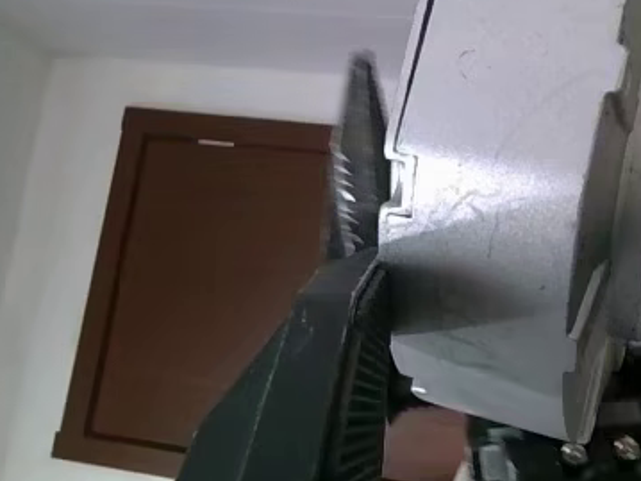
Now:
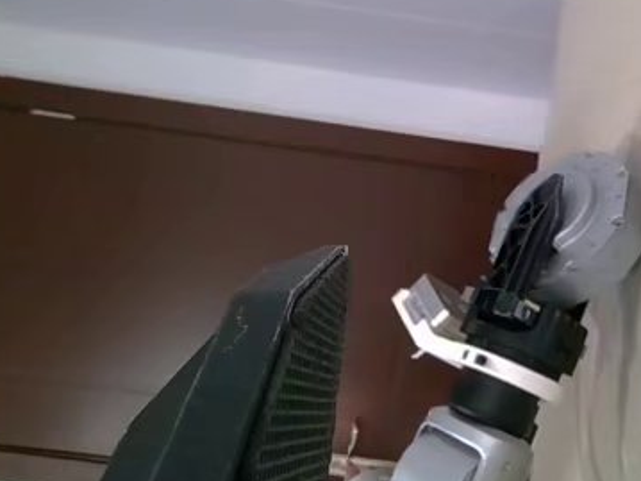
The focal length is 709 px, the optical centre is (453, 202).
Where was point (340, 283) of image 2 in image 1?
on the gripper
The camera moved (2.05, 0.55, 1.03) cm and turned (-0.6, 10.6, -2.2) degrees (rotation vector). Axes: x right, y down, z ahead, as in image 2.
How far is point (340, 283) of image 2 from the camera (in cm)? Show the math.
Match in image 1: it moves with the camera, so can't triangulate
Depth ≈ 9.7 cm
